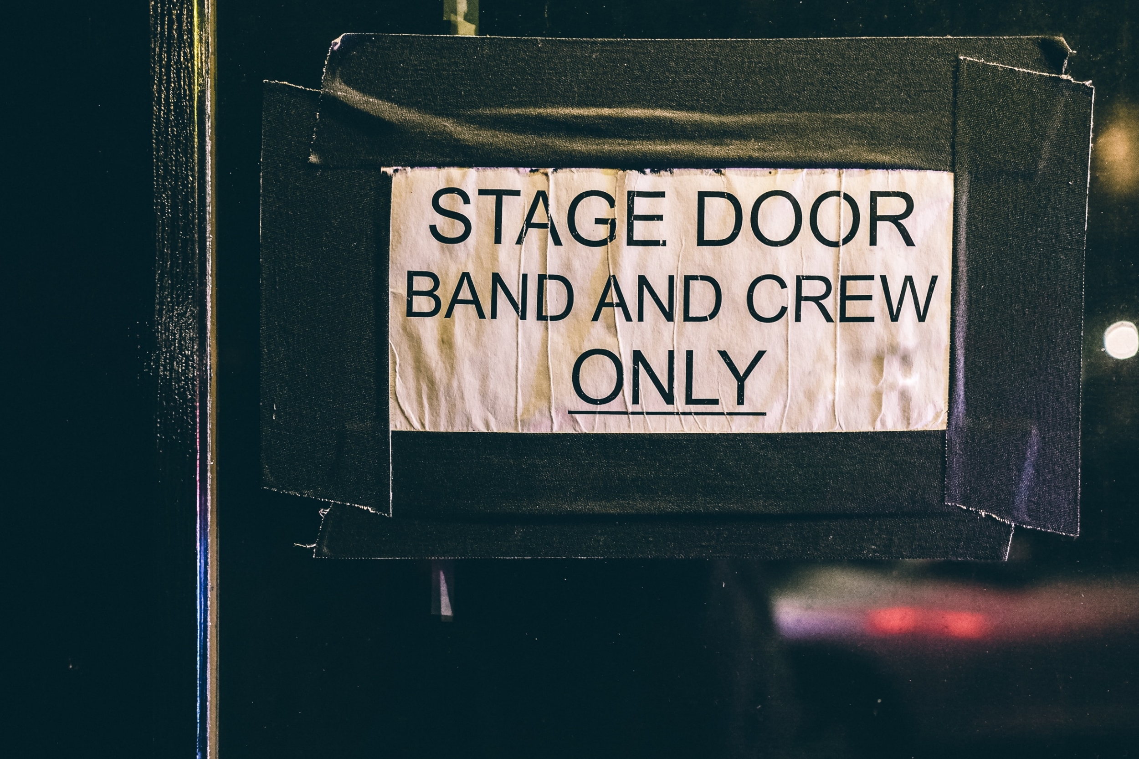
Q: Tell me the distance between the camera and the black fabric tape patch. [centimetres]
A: 25.6 centimetres
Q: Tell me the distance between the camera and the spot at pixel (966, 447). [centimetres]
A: 25.7 centimetres
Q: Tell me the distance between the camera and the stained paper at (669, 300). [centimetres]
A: 25.3 centimetres
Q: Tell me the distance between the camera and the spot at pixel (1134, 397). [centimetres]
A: 26.2 centimetres
